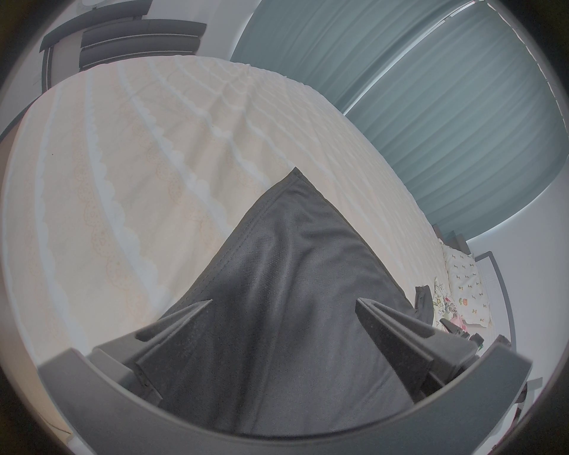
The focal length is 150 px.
Checking the surface at (348, 135) against the surface at (191, 158), the farther from the camera turns out to be the surface at (348, 135).
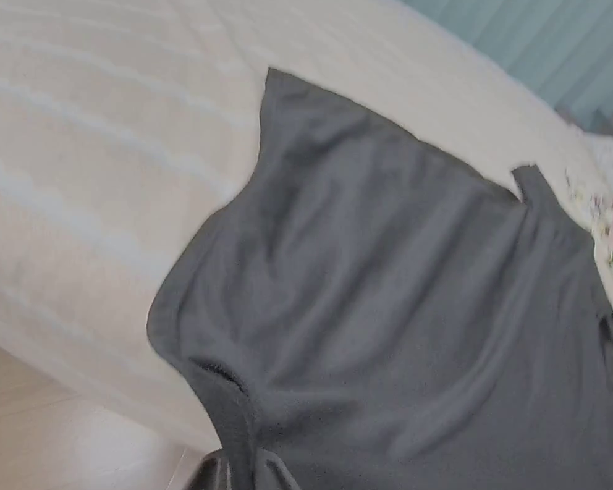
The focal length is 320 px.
Checking the surface at (62, 367) against the surface at (297, 61), the farther from the camera turns out to be the surface at (297, 61).
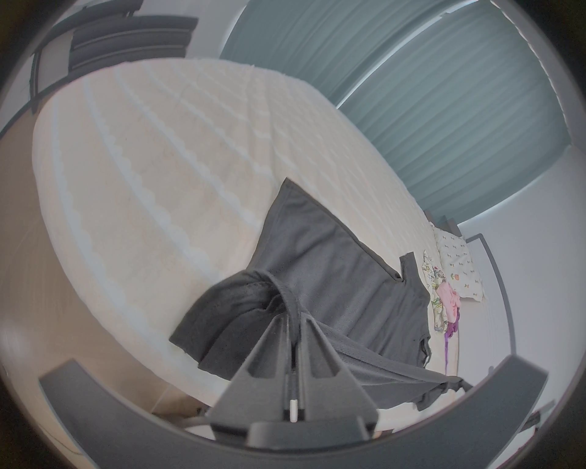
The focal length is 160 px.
Checking the surface at (233, 126) against the surface at (341, 108), the farther from the camera turns out to be the surface at (341, 108).
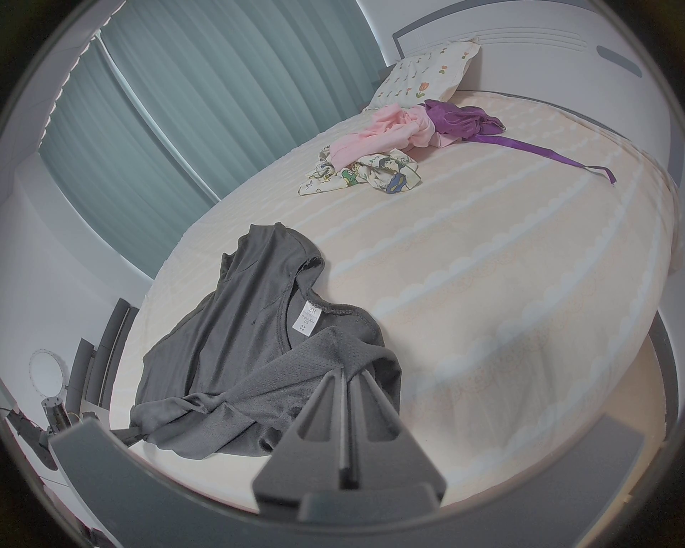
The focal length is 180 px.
Checking the surface at (460, 408) against the surface at (363, 157), the farther from the camera turns out to be the surface at (363, 157).
